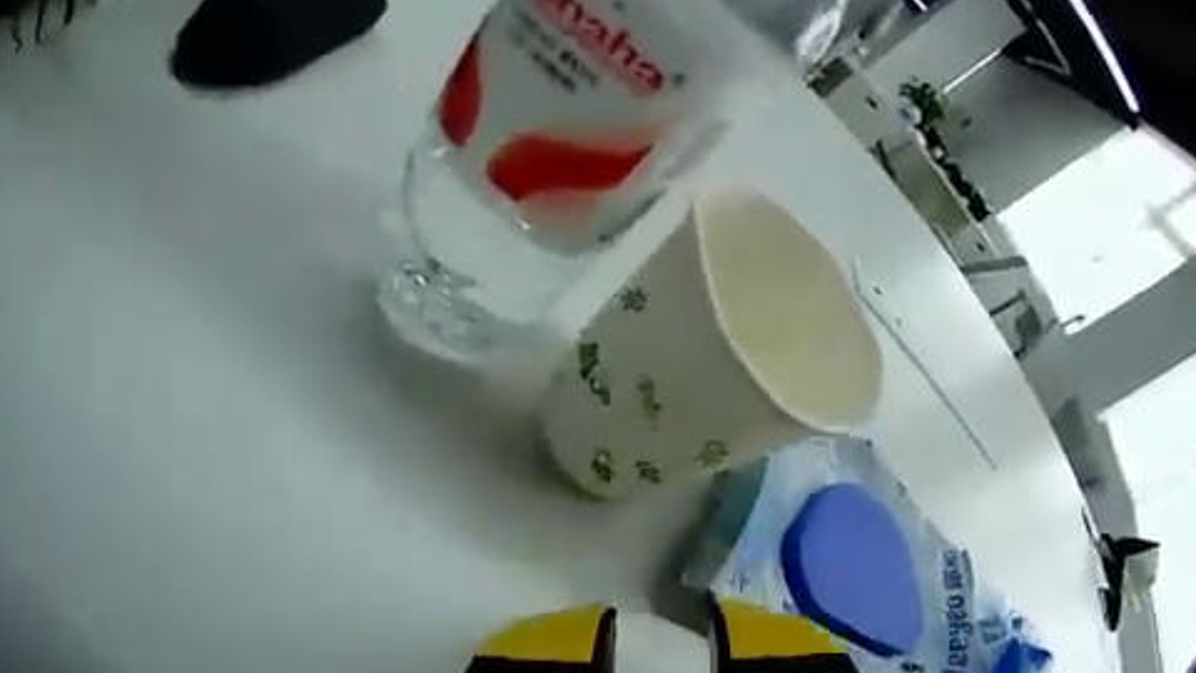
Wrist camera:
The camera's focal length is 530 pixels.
Query: Width of the paper cup please. Tell me briefly.
Result: Around 5.0cm, I'd say.
Query: Please, the length of the paper cup? Tell me briefly.
Result: around 9.0cm
Query: Let me know the depth of the small blue tissue packet at (813, 534). Tell me briefly.
Result: Depth: 19.7cm.
